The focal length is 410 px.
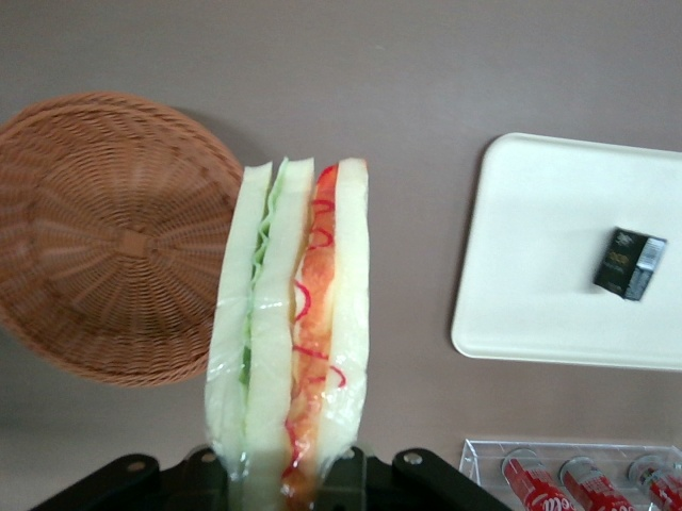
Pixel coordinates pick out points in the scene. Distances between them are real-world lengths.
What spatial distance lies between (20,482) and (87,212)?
0.375 m

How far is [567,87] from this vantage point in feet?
1.444

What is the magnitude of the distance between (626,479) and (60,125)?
81.1 cm

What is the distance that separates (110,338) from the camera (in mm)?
461

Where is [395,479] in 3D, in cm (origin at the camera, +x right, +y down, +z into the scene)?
(1.3, 5.5, 10.4)

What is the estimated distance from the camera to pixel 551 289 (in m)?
0.500

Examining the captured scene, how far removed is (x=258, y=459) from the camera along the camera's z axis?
0.349 feet

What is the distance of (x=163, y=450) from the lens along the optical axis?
0.526m

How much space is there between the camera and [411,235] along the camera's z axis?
0.472 meters

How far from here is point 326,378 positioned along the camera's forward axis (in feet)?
0.370

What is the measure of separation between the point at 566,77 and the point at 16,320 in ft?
2.043

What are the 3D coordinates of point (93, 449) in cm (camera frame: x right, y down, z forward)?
(-31.7, 23.9, 51.9)

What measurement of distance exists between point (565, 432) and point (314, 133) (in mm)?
513

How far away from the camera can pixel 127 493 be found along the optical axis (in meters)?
0.093

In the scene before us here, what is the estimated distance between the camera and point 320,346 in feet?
0.379

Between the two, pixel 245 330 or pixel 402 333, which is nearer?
pixel 245 330

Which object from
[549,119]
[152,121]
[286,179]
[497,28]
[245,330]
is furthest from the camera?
[549,119]

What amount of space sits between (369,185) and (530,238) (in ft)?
0.654

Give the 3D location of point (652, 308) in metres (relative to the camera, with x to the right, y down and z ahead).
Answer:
(0.389, 0.060, 0.517)

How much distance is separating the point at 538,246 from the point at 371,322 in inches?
8.51

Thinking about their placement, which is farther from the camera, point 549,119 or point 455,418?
point 455,418

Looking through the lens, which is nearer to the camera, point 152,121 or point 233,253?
point 233,253

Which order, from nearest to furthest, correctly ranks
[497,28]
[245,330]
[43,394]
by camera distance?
1. [245,330]
2. [497,28]
3. [43,394]
